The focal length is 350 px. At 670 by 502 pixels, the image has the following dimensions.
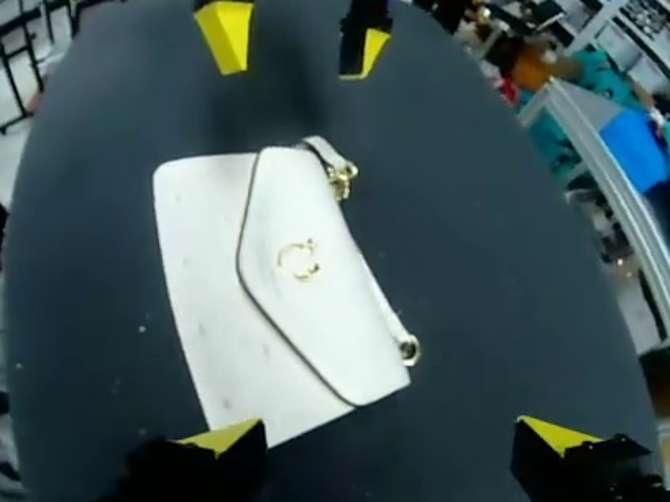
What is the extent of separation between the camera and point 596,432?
0.265 metres

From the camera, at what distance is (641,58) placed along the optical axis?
1462 millimetres

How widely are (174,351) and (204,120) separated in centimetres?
23.2

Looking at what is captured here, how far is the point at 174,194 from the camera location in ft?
0.723

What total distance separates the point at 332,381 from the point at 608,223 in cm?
133.0

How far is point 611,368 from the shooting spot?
312mm

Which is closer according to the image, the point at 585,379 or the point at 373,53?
the point at 373,53

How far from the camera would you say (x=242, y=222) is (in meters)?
0.224

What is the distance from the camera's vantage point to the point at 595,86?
1601 millimetres

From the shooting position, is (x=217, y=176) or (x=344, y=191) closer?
(x=217, y=176)

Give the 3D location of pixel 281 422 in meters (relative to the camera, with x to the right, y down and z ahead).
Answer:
(-0.032, 0.093, 0.174)

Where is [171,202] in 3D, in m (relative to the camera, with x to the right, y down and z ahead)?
(-0.111, -0.035, 0.217)

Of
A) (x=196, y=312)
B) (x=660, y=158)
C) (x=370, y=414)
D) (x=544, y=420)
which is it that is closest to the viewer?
(x=196, y=312)

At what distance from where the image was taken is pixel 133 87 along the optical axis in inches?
13.17

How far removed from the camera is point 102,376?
0.202 metres

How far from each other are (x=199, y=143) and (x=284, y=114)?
0.098 metres

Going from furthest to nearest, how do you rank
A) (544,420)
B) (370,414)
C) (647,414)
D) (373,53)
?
(647,414) → (544,420) → (370,414) → (373,53)

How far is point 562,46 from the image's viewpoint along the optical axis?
79.20 inches

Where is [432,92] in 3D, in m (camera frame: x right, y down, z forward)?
(0.131, -0.233, 0.453)

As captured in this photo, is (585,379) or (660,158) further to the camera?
(660,158)

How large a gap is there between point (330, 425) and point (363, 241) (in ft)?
0.513

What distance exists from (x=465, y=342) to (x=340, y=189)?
17.3 centimetres

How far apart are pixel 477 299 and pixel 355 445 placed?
0.575 feet
